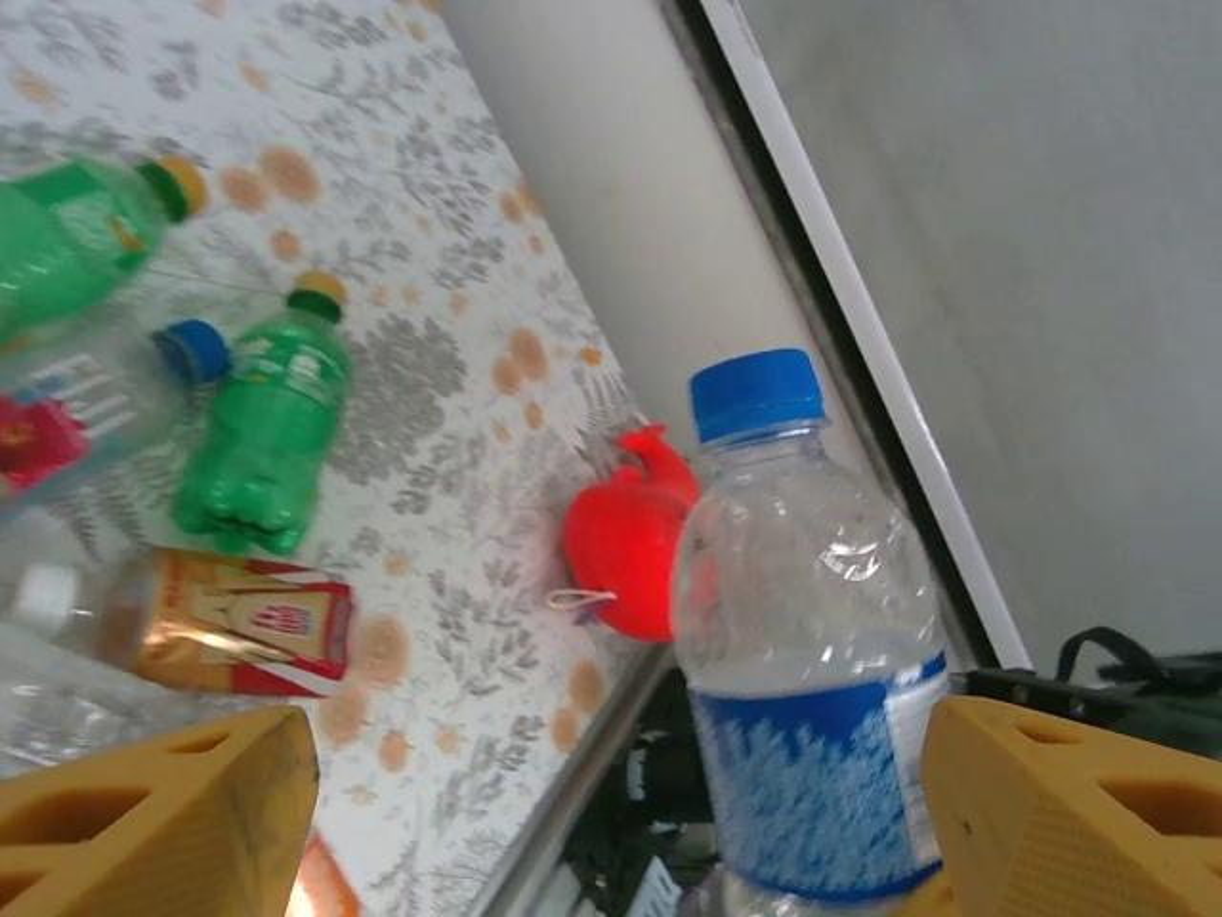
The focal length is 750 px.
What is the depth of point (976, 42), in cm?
59.5
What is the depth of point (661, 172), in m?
0.76
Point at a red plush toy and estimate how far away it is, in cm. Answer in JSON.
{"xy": [625, 520], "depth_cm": 53.3}
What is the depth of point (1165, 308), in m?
0.61
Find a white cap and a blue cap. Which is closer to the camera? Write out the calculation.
White cap: pixel (48, 587), depth ~ 27.6 cm
Blue cap: pixel (760, 390), depth ~ 17.3 cm
Depths: 17.3 < 27.6
Closer: blue cap
